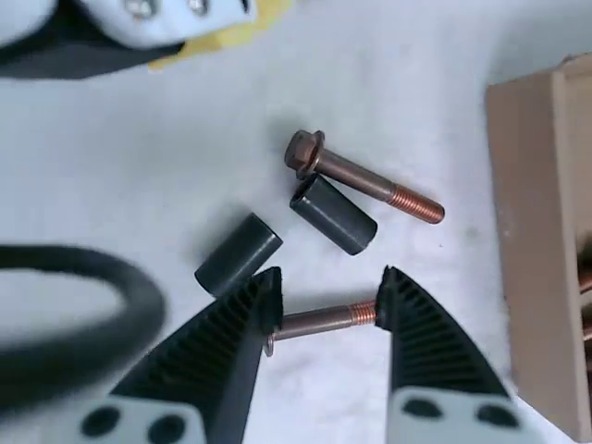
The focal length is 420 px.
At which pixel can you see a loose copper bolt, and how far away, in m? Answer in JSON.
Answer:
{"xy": [319, 321], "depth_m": 0.178}

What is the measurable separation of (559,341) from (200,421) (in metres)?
0.162

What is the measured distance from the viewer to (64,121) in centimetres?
15.7

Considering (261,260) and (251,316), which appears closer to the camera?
(251,316)

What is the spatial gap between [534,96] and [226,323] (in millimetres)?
143

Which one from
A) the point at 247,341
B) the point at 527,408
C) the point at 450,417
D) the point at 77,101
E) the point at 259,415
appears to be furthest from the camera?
the point at 527,408

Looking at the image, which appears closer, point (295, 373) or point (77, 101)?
point (77, 101)

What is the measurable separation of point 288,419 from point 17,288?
0.125 m

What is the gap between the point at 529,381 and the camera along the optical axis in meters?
0.199

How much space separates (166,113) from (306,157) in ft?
0.189

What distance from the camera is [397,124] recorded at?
0.184 meters

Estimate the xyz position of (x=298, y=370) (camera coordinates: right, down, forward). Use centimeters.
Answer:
(-0.4, 6.7, 18.9)

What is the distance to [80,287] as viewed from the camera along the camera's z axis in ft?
0.541

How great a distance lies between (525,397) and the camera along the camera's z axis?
0.671 feet

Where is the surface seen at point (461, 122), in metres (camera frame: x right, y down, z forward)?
(0.071, -0.046, 0.191)

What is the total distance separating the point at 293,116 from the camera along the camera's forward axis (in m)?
0.174

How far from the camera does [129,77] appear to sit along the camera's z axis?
15.9 cm

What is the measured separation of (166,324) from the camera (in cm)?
17.4

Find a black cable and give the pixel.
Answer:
(141, 301)
